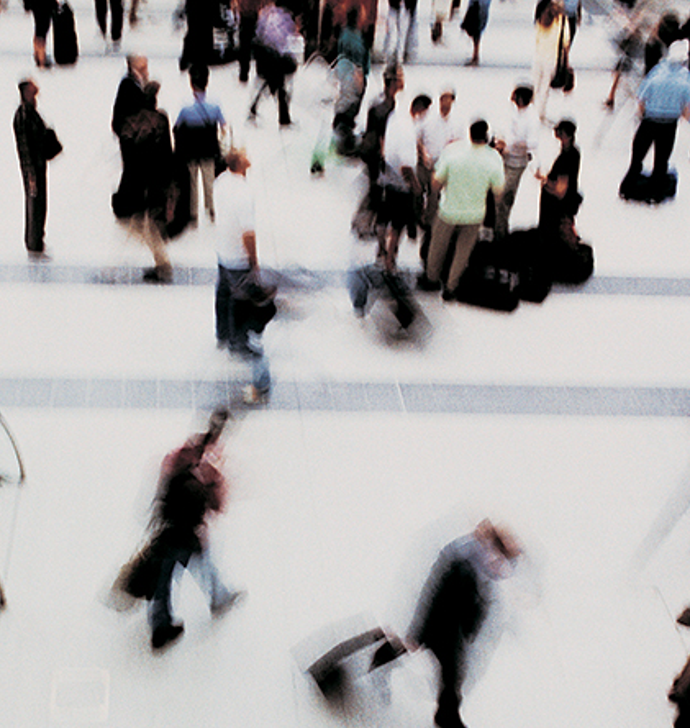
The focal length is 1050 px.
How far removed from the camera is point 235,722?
4.74 metres

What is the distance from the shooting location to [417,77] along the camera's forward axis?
38.1 feet

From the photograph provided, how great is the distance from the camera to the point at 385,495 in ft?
19.9

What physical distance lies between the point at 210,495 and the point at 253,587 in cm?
108

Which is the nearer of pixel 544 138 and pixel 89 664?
pixel 89 664

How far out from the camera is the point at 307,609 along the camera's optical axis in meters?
5.31

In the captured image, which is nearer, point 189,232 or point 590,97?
point 189,232

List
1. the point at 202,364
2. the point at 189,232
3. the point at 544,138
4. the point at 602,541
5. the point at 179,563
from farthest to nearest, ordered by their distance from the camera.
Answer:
the point at 544,138 > the point at 189,232 > the point at 202,364 > the point at 602,541 > the point at 179,563

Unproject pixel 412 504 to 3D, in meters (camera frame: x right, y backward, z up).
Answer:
(0.39, -6.02, -0.81)

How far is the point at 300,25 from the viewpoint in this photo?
11398 mm

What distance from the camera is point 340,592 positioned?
17.8ft

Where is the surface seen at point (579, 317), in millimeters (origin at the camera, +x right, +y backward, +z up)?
(1751, -7883, 349)

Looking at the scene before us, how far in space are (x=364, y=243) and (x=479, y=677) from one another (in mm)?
4408

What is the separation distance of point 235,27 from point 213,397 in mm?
5921

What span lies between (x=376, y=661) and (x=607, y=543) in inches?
71.3

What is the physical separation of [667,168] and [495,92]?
242 cm

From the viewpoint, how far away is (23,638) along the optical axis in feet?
16.5

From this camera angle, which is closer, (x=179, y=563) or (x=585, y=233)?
(x=179, y=563)

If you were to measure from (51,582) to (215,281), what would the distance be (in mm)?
3170

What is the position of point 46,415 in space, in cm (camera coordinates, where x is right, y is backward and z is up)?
(-184, -639, -32)

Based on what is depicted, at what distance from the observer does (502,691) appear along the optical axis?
5022 mm

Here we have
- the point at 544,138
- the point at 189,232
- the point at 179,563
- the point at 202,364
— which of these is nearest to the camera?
the point at 179,563

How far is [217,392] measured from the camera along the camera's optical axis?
675 cm
